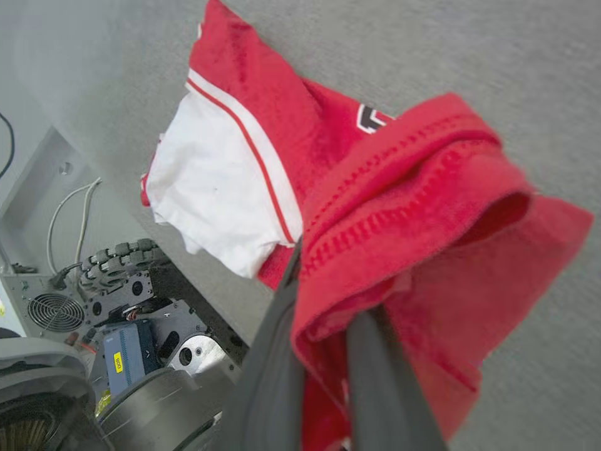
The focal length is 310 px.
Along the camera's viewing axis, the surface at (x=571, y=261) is 14.5 centimeters out.
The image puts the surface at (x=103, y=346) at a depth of 53.2 centimeters.
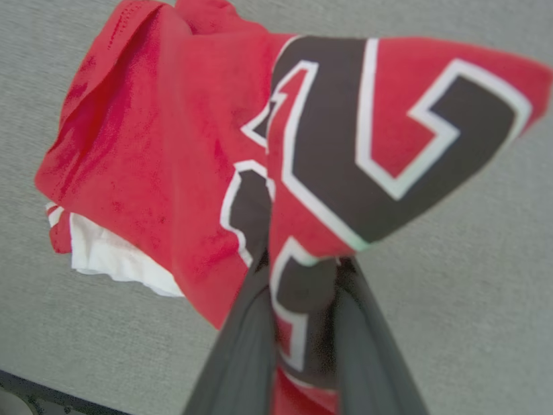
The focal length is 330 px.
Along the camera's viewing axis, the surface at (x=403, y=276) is 22.0 centimeters out.
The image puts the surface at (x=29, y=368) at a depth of 22.1 centimeters.
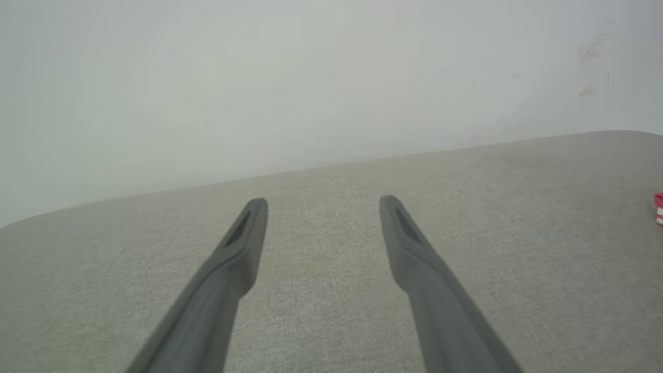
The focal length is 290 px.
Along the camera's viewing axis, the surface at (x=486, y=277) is 21.4 centimeters out.
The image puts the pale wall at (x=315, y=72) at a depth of 52.2 centimeters.
